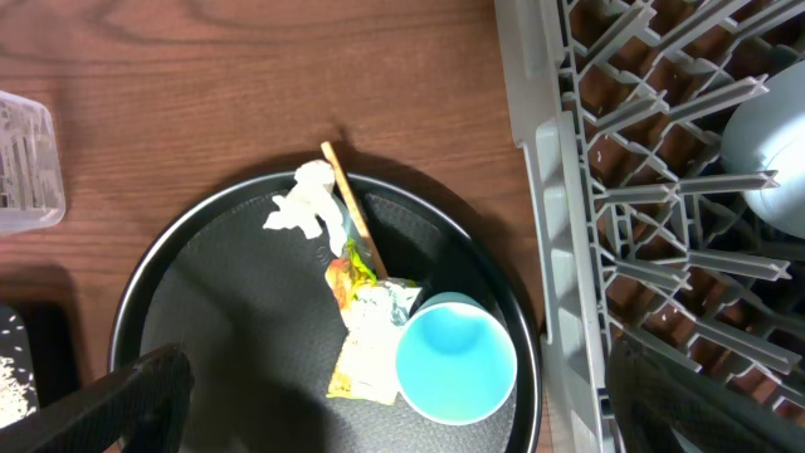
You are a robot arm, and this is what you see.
Query: From the gripper's fingertips, which is farther away: the round black tray at (228, 295) or the chopstick at (350, 201)?
Result: The round black tray
Query: Need to move the gripper toward the light blue cup at (457, 357) — which way sideways should it go?
Result: Right
Query: Moving the chopstick at (350, 201) toward the light blue cup at (457, 357): up or down, as seen in the picture?
Result: Down
